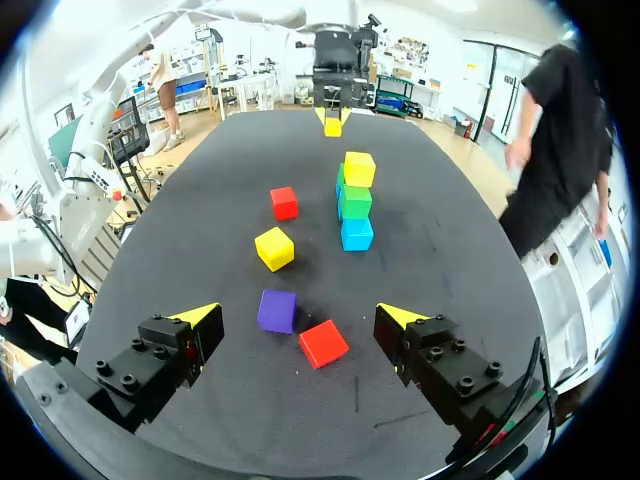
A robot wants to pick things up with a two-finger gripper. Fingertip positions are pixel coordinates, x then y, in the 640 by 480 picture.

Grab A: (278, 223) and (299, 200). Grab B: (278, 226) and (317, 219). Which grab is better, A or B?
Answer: A

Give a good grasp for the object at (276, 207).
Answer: [[265, 211], [301, 204]]

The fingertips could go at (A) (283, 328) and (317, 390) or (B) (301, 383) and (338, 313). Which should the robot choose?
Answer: B

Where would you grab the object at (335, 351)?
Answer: [[294, 361], [347, 334]]

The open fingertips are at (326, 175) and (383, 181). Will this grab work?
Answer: Yes

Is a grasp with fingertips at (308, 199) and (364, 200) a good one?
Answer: No

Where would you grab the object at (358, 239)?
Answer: [[336, 171], [382, 215]]

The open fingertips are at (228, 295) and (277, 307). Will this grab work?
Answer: No

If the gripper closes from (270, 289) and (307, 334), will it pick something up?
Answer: No

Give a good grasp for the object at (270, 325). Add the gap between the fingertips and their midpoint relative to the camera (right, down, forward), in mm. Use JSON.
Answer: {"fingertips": [[252, 312], [306, 319]], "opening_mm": 52, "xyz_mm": [-25, 79, 187]}

